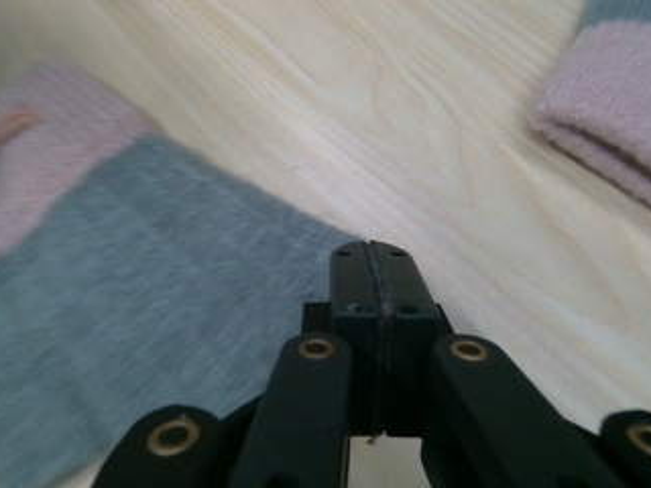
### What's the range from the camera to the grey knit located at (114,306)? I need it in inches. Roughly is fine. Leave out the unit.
5

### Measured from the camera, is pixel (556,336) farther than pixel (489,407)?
yes

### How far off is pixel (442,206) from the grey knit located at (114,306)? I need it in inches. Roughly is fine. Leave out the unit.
4

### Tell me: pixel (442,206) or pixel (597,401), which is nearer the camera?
pixel (597,401)

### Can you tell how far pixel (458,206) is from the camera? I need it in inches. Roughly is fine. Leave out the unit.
6

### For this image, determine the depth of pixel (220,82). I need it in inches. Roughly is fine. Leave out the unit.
7

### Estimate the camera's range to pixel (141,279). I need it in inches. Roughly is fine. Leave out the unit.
5

